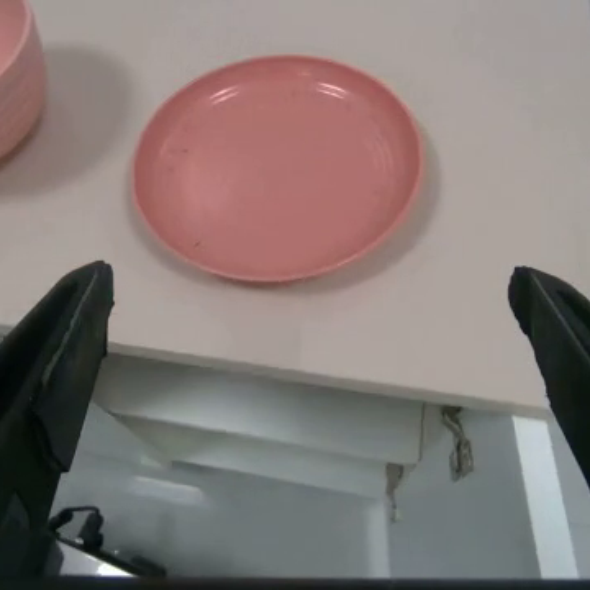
1. What does the plate @ (x=281, y=158) measure across?
7.1 in
